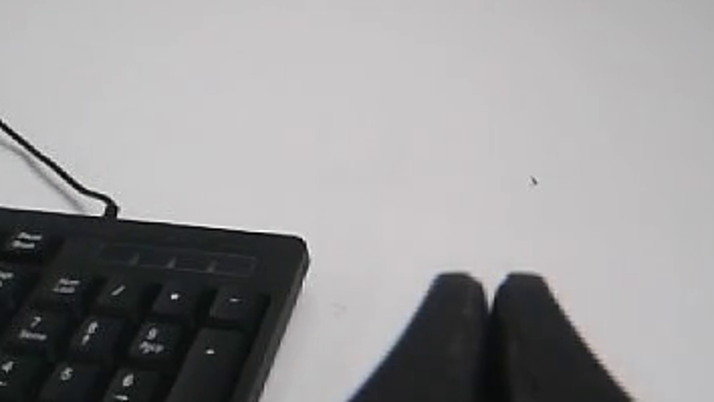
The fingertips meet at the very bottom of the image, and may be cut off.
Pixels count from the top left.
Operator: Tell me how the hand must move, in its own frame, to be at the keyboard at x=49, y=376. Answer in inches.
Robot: Left 5.2 inches, down 4.4 inches and forward 6.5 inches.
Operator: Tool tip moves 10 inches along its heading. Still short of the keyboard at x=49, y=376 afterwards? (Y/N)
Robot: N.
